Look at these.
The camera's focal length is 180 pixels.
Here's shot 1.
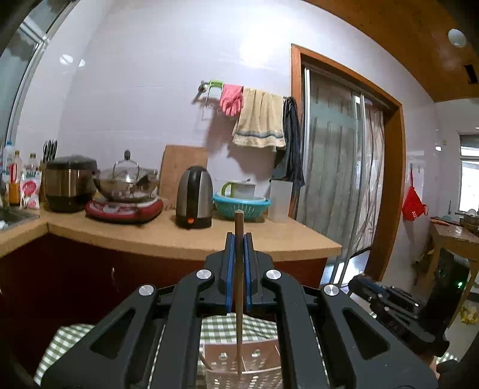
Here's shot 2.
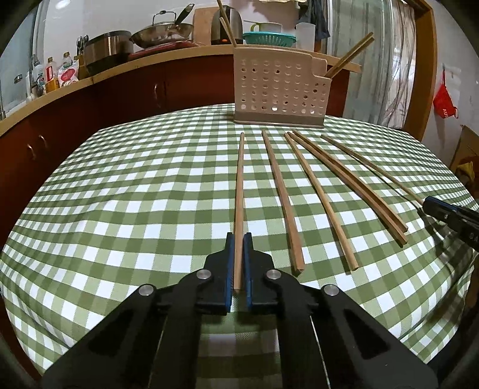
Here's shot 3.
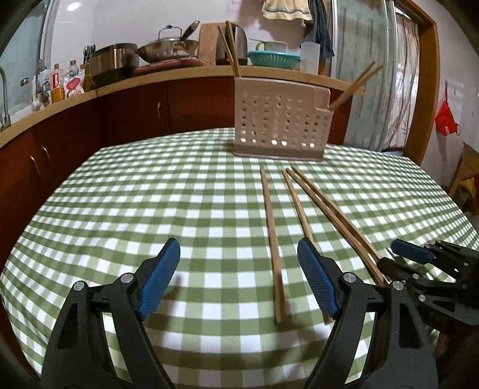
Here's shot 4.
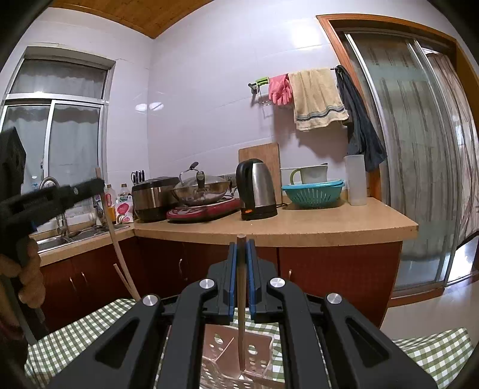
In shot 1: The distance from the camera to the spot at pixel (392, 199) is 153 centimeters.
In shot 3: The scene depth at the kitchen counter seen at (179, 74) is 53 centimeters.
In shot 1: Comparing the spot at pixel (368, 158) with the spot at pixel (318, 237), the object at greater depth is the spot at pixel (368, 158).
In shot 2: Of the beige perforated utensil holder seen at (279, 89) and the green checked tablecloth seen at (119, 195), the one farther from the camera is the beige perforated utensil holder.
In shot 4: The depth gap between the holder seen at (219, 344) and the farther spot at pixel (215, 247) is 37 centimeters.
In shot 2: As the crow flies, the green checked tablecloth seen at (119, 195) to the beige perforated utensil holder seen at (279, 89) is 29 centimeters.
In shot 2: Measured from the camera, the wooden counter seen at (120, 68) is 49 centimeters away.
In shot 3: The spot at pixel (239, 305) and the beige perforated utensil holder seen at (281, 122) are 28 centimeters apart.
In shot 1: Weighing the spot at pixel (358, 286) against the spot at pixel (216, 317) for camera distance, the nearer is the spot at pixel (358, 286).
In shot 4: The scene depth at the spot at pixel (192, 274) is 67 centimeters.
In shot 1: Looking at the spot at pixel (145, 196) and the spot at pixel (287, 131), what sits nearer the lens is the spot at pixel (145, 196).
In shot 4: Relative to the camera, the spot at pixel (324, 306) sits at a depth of 6 centimeters.
